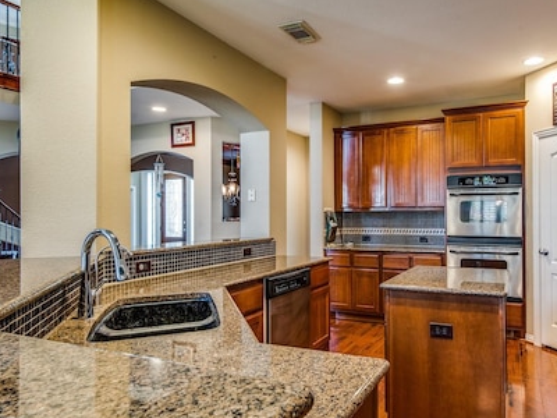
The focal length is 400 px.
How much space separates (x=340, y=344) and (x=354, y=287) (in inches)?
42.5

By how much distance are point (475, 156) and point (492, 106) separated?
0.55 meters

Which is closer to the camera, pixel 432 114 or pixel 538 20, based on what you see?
pixel 538 20

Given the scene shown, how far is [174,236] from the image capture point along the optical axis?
26.4 ft

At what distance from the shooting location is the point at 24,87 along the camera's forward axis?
2.39 m

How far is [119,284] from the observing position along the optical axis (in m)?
2.35

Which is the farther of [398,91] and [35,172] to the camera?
[398,91]

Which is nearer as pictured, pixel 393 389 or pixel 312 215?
pixel 393 389

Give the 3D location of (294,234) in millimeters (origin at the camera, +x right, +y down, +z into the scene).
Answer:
(308, 438, 6770)

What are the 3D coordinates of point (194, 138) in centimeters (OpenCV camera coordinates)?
(-118, -103, 612)

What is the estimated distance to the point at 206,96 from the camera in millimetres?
3439

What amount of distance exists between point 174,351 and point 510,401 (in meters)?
2.44

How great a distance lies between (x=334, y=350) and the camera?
3.64m

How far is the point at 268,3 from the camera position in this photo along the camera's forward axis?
2737 millimetres

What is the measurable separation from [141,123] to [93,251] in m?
4.63

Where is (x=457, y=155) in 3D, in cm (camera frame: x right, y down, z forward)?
(202, -60, 423)

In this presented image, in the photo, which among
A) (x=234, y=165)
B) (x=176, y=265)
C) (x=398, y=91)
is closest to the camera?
(x=176, y=265)

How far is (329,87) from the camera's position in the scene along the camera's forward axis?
4497 mm

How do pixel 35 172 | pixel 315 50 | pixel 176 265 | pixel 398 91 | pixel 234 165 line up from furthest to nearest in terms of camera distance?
pixel 234 165, pixel 398 91, pixel 315 50, pixel 176 265, pixel 35 172

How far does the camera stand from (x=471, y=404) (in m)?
1.93

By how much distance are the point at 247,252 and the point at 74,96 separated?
181 centimetres

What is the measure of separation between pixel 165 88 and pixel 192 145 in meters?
3.04

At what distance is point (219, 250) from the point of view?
3.26 metres
